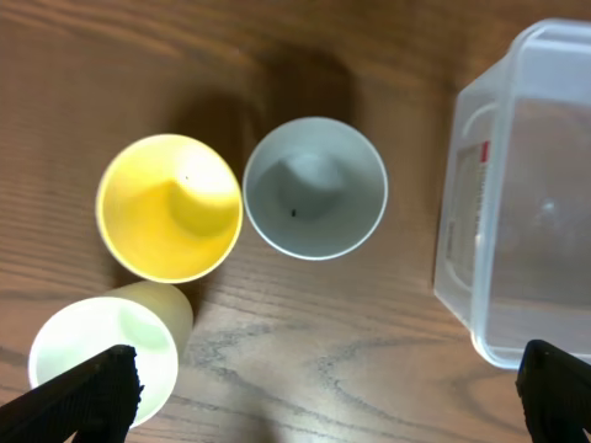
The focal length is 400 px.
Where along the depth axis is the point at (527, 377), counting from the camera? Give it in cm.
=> Around 8.9 cm.
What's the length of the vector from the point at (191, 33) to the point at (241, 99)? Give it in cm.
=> Around 5.7 cm.
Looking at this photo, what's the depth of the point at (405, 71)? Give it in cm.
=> Around 29.0 cm.
